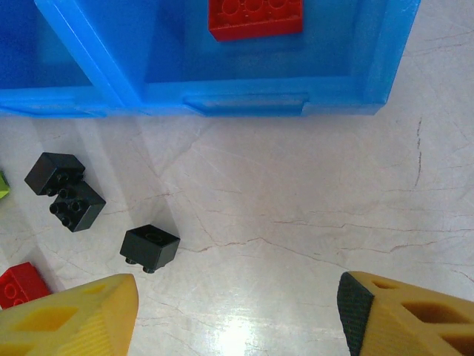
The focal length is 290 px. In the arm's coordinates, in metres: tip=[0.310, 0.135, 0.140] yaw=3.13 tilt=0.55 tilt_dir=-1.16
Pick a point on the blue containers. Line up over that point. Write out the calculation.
Blue containers: pixel (223, 97)
Spot straight below the gripper: (279, 231)
Offset right in the image ≈ -0.025 m
Offset up in the image ≈ 0.086 m
Image right, in the arm's axes = (cos(yaw), sin(yaw)) = (cos(3.13), sin(3.13)) = (-1.000, 0.012)
Image up, in the arm's axes = (-sin(yaw), cos(yaw)) = (-0.012, -1.000)
Move = offset right × image right + offset up × image up = -0.025 × (-1.000, 0.012) + 0.086 × (-0.012, -1.000) = (0.024, -0.086) m
Goal = tip + move = (0.310, 0.135) + (0.024, -0.086) = (0.334, 0.049) m
Length of the move = √(0.024² + (-0.086)²) = 0.089 m
Lined up to begin with (within 0.02 m)? 0.089 ≥ 0.02, so no
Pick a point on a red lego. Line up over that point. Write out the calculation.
Red lego: pixel (255, 16)
Spot straight below the gripper: (279, 231)
Offset right in the image ≈ -0.010 m
Offset up in the image ≈ 0.149 m
Image right, in the arm's axes = (cos(yaw), sin(yaw)) = (cos(3.13), sin(3.13)) = (-1.000, 0.012)
Image up, in the arm's axes = (-sin(yaw), cos(yaw)) = (-0.012, -1.000)
Move = offset right × image right + offset up × image up = -0.010 × (-1.000, 0.012) + 0.149 × (-0.012, -1.000) = (0.008, -0.149) m
Goal = tip + move = (0.310, 0.135) + (0.008, -0.149) = (0.318, -0.014) m
Length of the move = √(0.008² + (-0.149)²) = 0.149 m
Lined up to begin with (within 0.02 m)? 0.149 ≥ 0.02, so no
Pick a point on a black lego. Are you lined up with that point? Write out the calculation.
Black lego: pixel (149, 247)
Spot straight below the gripper: (279, 231)
Offset right in the image ≈ -0.090 m
Offset up in the image ≈ -0.009 m
Image right, in the arm's axes = (cos(yaw), sin(yaw)) = (cos(3.13), sin(3.13)) = (-1.000, 0.012)
Image up, in the arm's axes = (-sin(yaw), cos(yaw)) = (-0.012, -1.000)
Move = offset right × image right + offset up × image up = -0.090 × (-1.000, 0.012) + (-0.009) × (-0.012, -1.000) = (0.090, 0.008) m
Goal = tip + move = (0.310, 0.135) + (0.090, 0.008) = (0.400, 0.143) m
Length of the move = √(0.090² + 0.008²) = 0.090 m
Lined up (within 0.02 m)? 0.090 ≥ 0.02, so no
